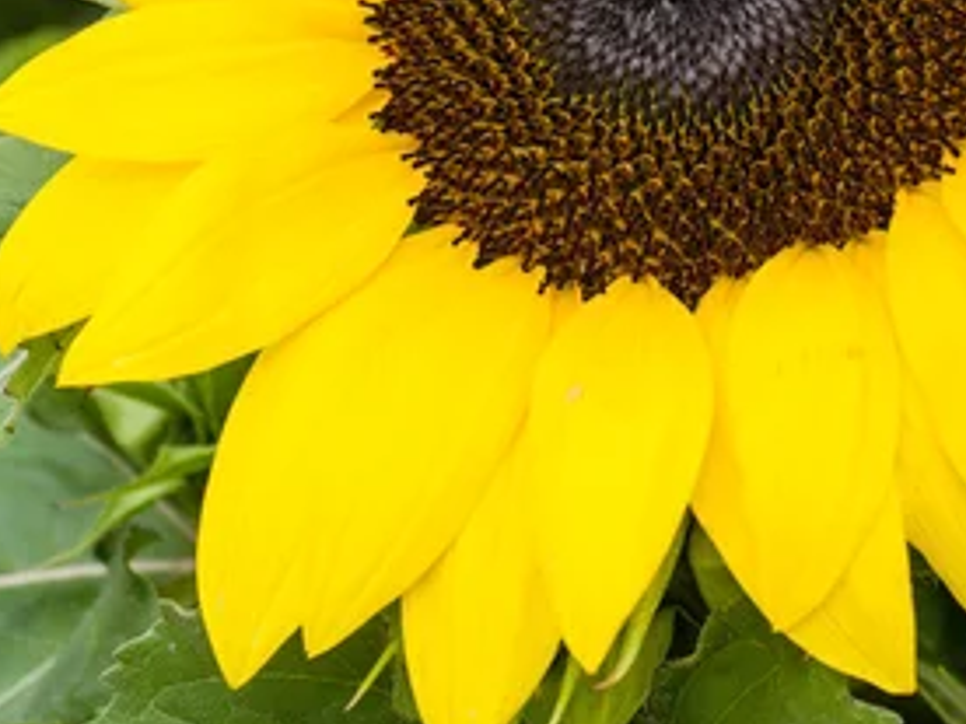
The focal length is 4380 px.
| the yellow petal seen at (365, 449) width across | 1 in |
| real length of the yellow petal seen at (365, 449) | 2 in |
